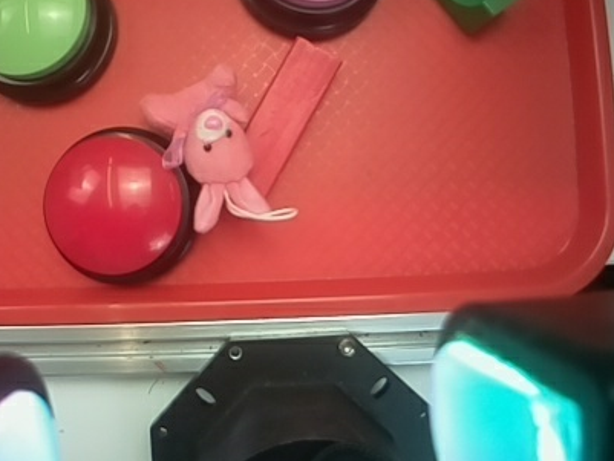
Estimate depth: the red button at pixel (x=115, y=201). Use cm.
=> 24.0cm.
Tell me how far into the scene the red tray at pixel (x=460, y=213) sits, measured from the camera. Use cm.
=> 30.0cm.
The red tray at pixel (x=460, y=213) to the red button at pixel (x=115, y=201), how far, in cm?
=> 19.1cm.
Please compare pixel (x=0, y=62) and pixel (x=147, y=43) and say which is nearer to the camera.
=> Pixel (x=0, y=62).
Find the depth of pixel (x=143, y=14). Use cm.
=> 27.4cm.
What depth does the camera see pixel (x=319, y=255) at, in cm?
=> 28.9cm.
